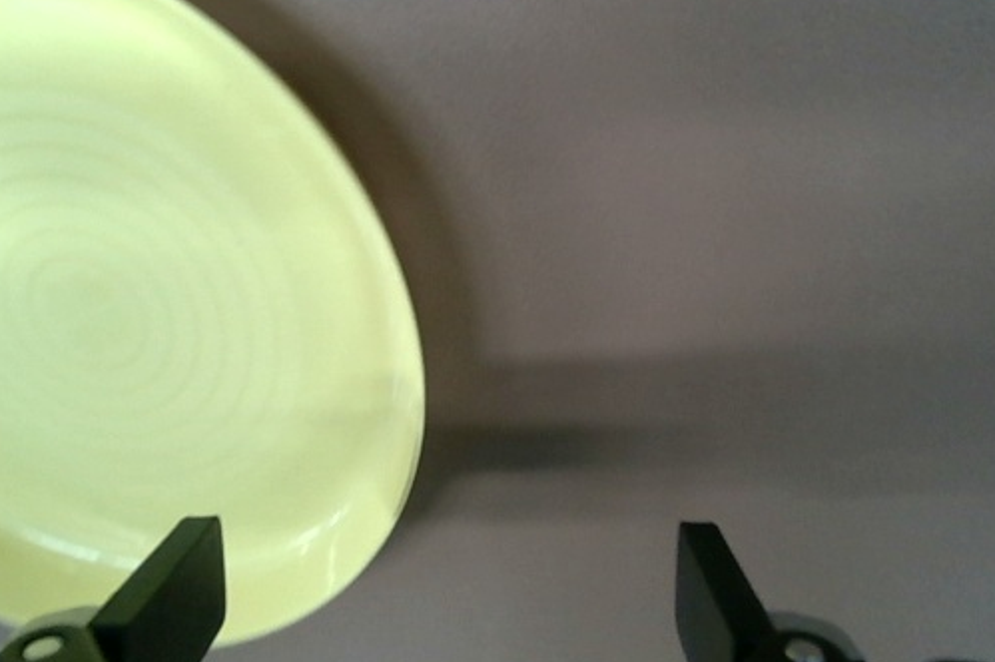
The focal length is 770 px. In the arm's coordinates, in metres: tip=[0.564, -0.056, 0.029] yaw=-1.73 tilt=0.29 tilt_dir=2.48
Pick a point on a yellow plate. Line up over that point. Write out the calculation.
Yellow plate: at (138, 308)
Going straight down, the gripper lands at: (482, 457)
Error right in the image ≈ -0.083 m
Error up in the image ≈ 0.037 m
Image right, in the arm's axes = (cos(yaw), sin(yaw)) = (cos(-1.73), sin(-1.73)) = (-0.159, -0.987)
Image up, in the arm's axes = (-sin(yaw), cos(yaw)) = (0.987, -0.159)
Move = error right × image right + error up × image up = -0.083 × (-0.159, -0.987) + 0.037 × (0.987, -0.159) = (0.050, 0.076) m
Target = tip + move = (0.564, -0.056) + (0.050, 0.076) = (0.614, 0.020) m
Distance to move = √(0.050² + 0.076²) = 0.091 m
Lined up to begin with (within 0.02 m)? 0.091 ≥ 0.02, so no
